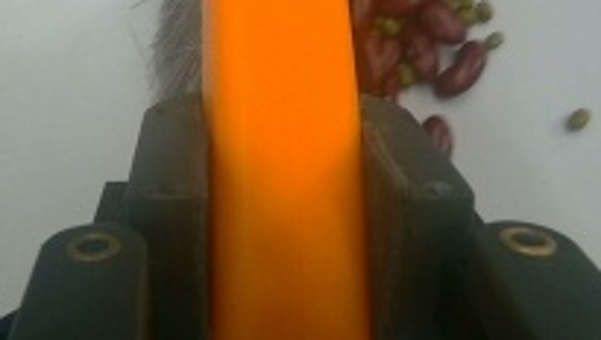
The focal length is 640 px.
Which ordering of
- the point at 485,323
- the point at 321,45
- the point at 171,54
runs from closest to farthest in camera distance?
the point at 485,323 → the point at 321,45 → the point at 171,54

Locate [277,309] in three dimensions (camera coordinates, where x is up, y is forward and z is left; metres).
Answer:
(-0.018, 0.081, 0.003)

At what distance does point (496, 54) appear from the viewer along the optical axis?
16.9 cm

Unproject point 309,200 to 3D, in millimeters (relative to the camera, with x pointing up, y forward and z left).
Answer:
(-4, 85, -1)

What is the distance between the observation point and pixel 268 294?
82 millimetres

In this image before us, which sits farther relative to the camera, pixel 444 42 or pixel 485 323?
pixel 444 42

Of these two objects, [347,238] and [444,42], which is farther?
[444,42]

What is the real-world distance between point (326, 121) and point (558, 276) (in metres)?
0.034

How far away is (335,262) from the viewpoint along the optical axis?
8.4cm

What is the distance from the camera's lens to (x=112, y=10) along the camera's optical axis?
0.169 meters

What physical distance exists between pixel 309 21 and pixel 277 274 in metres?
0.036

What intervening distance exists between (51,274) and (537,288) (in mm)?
50

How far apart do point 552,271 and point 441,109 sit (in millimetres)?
97

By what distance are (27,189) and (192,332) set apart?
9.4 centimetres

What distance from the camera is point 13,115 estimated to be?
15.8 cm

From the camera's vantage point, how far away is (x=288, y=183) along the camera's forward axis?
0.278 feet

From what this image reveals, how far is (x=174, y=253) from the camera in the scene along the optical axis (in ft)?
0.245

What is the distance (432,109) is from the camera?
164 millimetres

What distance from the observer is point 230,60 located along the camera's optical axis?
0.289 ft

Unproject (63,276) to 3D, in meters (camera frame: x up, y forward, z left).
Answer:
(-0.011, 0.065, 0.025)

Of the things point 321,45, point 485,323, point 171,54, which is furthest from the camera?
point 171,54
